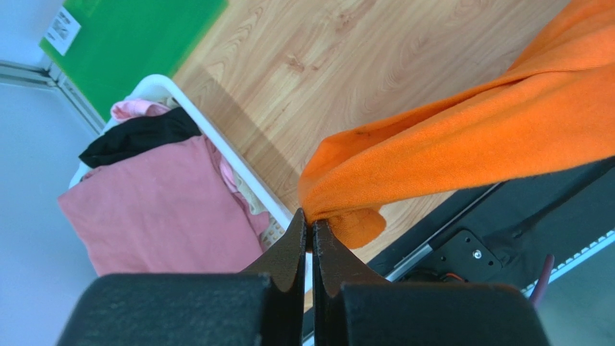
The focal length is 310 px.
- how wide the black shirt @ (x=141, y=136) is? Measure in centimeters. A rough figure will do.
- Probably around 5cm.
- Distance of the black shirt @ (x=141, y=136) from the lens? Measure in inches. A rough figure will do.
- It's about 16in away.
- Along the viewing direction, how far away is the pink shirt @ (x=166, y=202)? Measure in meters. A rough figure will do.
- That's 0.41m.
